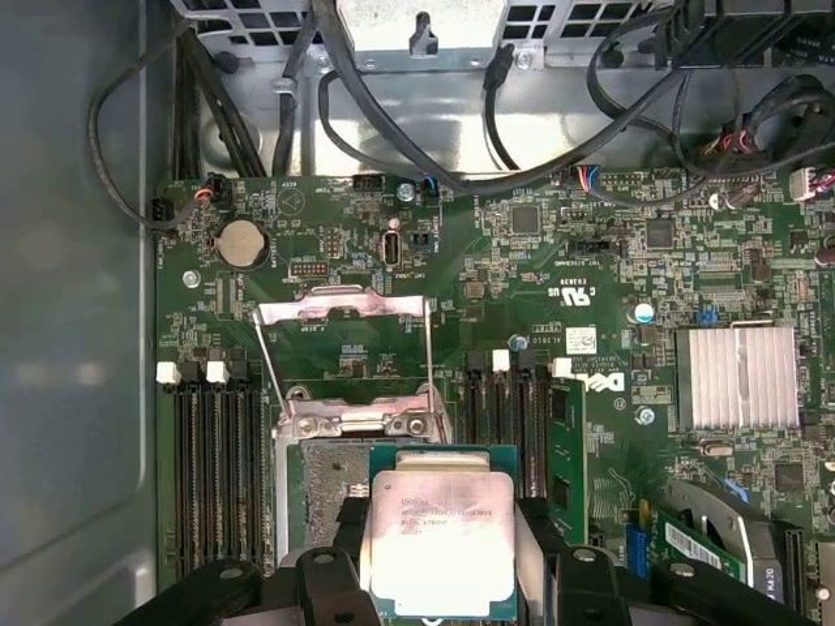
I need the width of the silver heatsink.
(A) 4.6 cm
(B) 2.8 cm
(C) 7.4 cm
A

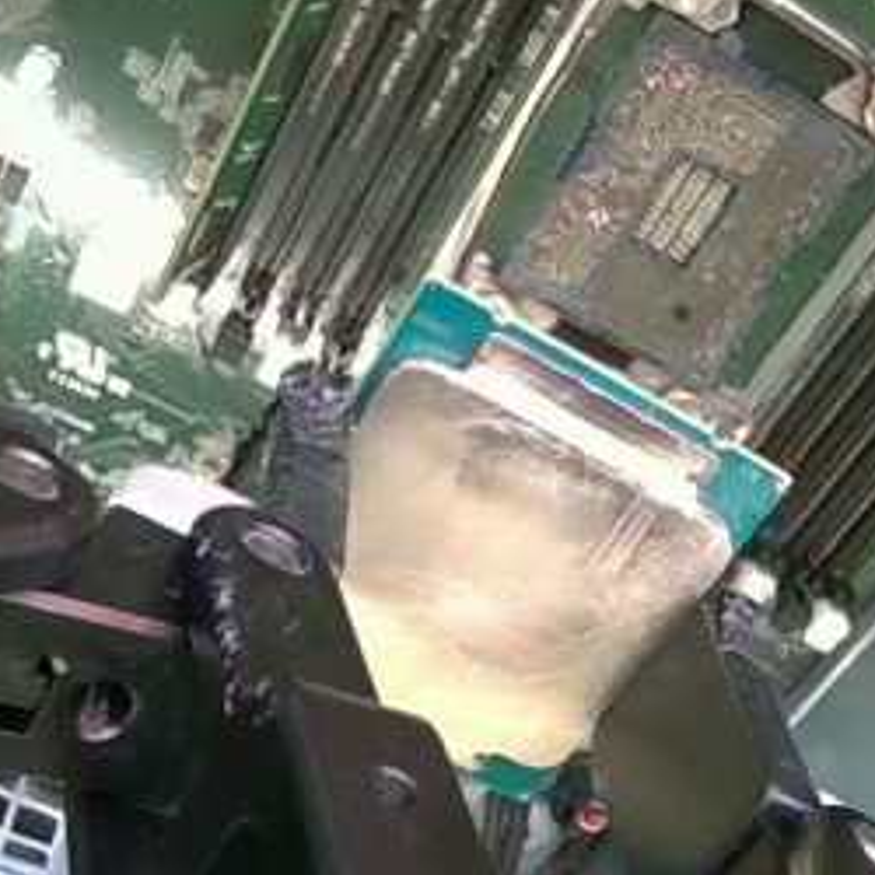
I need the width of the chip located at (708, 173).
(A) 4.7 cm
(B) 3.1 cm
A

